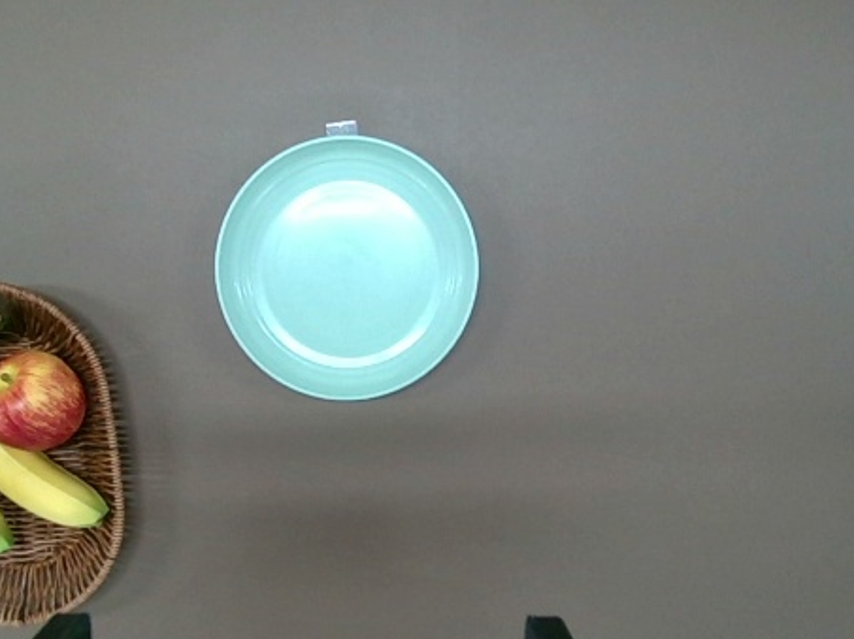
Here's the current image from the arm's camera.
[request] Suppose the photo fades out column by column, beginning on the left. Is the apple located at [31, 398] gone before the middle of the picture?
[reply] yes
[request] Would taping a card over the left half of the image leave the apple located at [31, 398] mostly uncovered?
[reply] no
